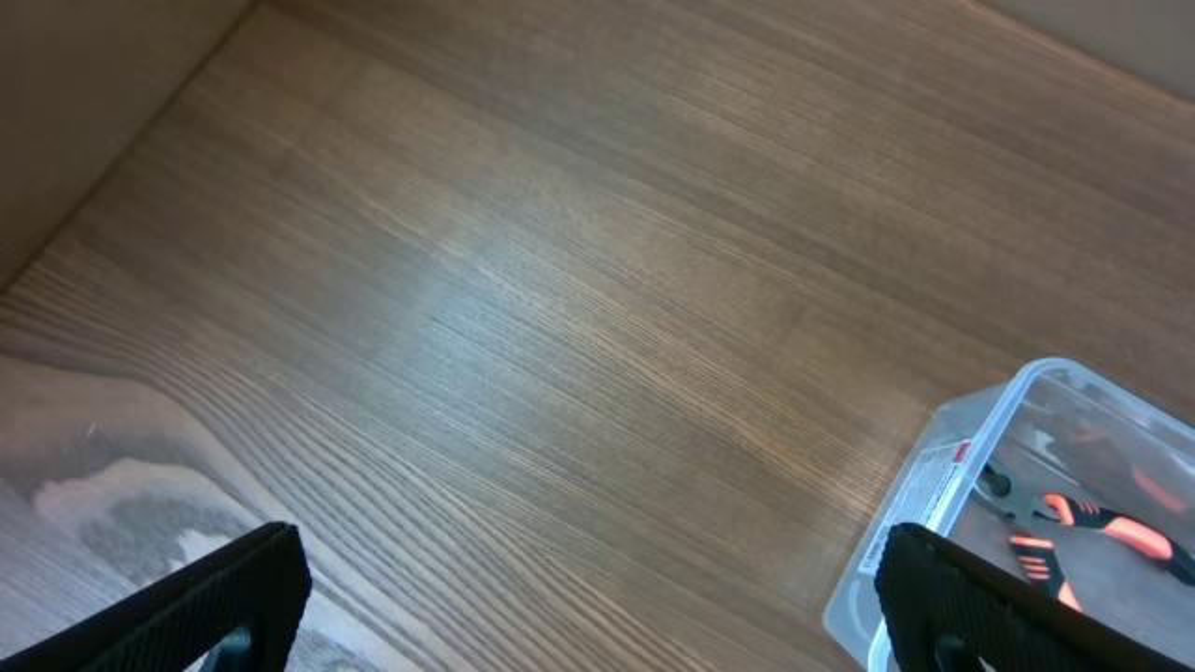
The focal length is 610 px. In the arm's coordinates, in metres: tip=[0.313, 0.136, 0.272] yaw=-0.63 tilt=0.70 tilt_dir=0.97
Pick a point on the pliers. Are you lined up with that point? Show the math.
Pliers: at (1027, 506)
Where the gripper would land if it went straight down: (606, 504)
Error right in the image ~ 0.256 m
Error up in the image ~ 0.001 m
Image right, in the arm's axes = (cos(yaw), sin(yaw)) = (cos(-0.63), sin(-0.63)) = (0.808, -0.589)
Image up, in the arm's axes = (-sin(yaw), cos(yaw)) = (0.589, 0.808)
Move = error right * image right + error up * image up = 0.256 * (0.808, -0.589) + 0.001 * (0.589, 0.808) = (0.207, -0.150) m
Target = tip + move = (0.313, 0.136) + (0.207, -0.150) = (0.520, -0.014) m
Length of the move = sqrt(0.207**2 + (-0.150)**2) = 0.256 m
Lined up (within 0.02 m)? 0.256 >= 0.02, so no
